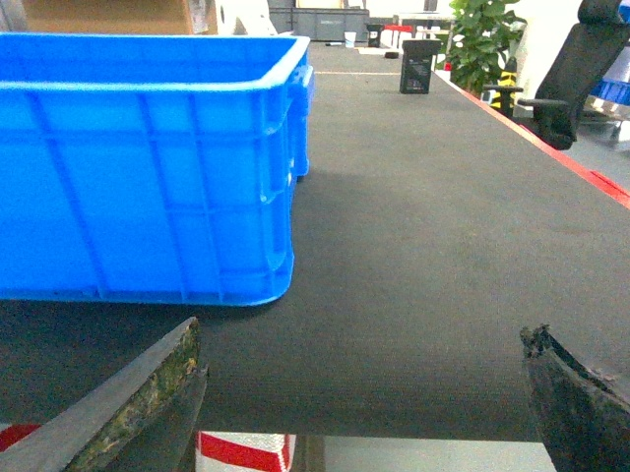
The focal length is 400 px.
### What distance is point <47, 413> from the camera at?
about 9.8 in

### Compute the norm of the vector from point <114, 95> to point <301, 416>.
about 8.8 in

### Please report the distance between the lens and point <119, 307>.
about 12.0 in

